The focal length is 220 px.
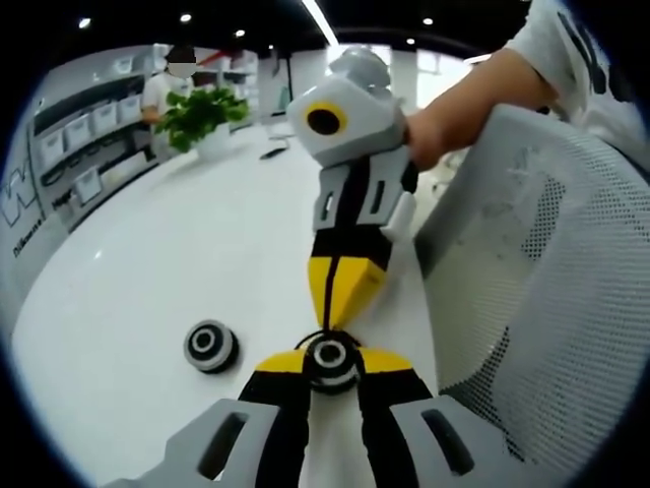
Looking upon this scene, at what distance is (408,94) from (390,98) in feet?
15.875

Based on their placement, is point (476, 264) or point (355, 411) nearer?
point (355, 411)

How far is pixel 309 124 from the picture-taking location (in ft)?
0.426

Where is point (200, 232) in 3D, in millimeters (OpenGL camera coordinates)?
(-191, 26, -275)

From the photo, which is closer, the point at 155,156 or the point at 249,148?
the point at 249,148

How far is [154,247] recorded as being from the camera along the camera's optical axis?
25.2cm

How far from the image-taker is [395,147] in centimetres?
13.6

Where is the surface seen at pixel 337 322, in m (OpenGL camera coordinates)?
(0.004, -0.044, -0.125)

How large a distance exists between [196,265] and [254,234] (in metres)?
0.084

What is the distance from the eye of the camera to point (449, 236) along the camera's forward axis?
215mm

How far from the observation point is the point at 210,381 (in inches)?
4.67

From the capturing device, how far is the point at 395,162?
0.133 m

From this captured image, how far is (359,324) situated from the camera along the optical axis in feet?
0.527

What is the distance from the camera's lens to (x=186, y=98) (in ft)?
1.650

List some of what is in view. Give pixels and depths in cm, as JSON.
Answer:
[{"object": "wheel", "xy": [330, 357], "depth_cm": 12.2}]

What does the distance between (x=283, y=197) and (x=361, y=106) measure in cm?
24.7

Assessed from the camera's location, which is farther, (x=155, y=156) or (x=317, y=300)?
(x=155, y=156)
